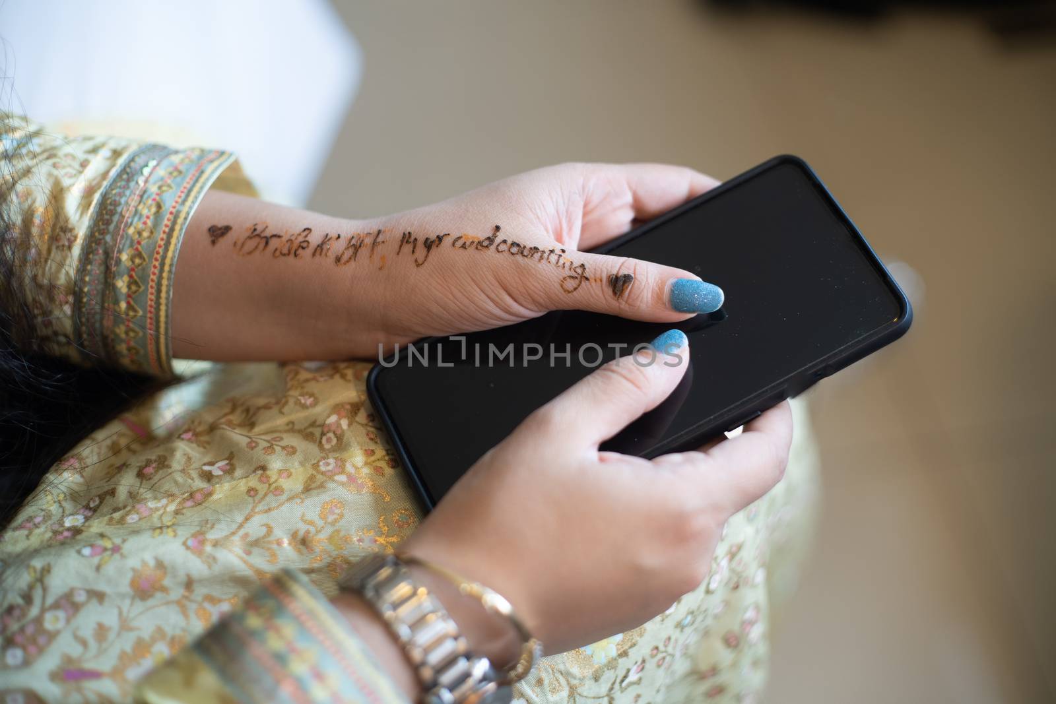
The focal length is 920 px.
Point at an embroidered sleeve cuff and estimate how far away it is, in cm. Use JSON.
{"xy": [138, 255], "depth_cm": 29.3}
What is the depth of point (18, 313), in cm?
27.9
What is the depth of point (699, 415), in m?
0.27
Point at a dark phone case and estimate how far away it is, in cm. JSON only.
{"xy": [747, 403], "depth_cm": 26.7}
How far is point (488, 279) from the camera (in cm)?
28.1
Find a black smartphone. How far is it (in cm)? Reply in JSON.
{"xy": [731, 346], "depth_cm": 27.4}
